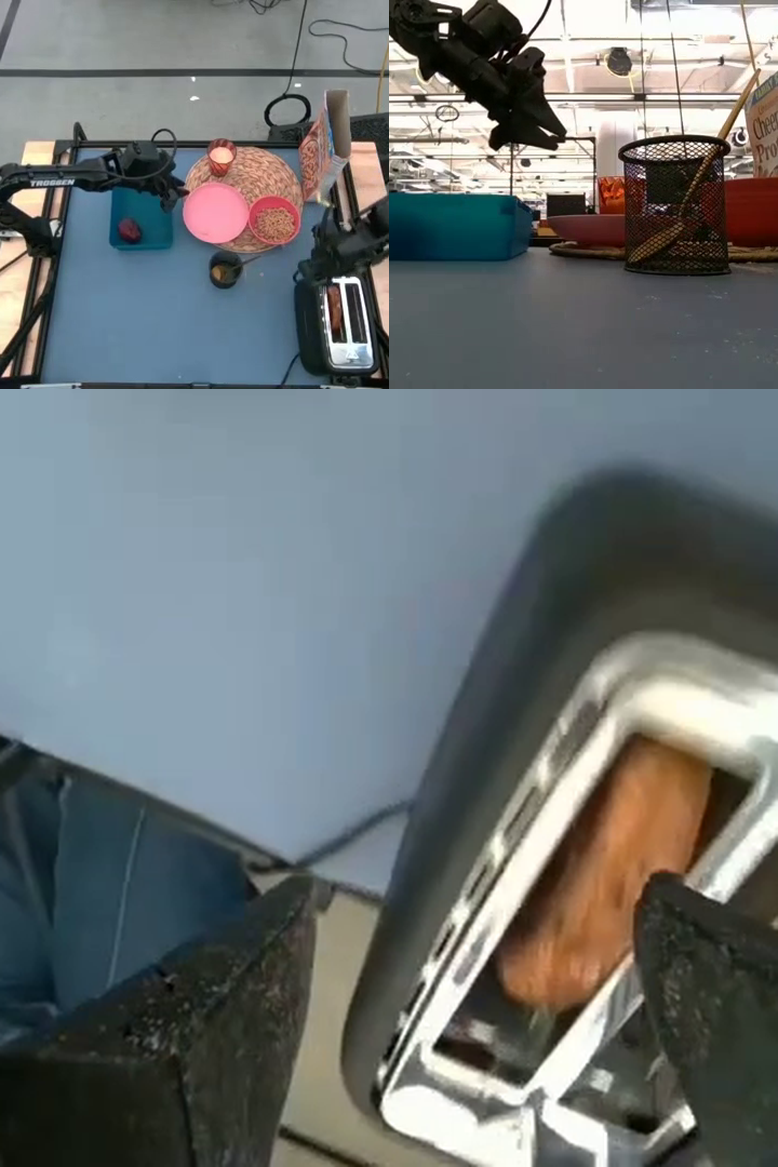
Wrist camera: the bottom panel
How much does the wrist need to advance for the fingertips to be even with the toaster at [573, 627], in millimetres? Approximately 76mm.
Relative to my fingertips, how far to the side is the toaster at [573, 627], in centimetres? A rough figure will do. Right 3cm.
